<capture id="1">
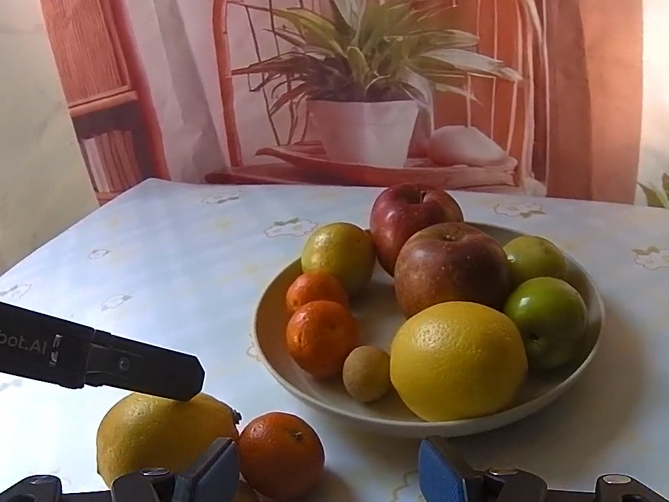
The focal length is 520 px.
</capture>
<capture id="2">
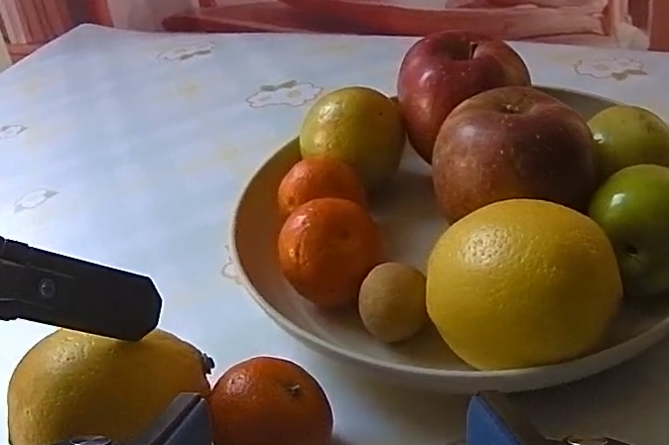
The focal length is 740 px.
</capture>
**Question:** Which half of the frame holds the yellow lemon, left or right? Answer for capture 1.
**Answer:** right

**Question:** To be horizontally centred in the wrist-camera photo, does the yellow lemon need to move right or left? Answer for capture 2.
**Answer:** left

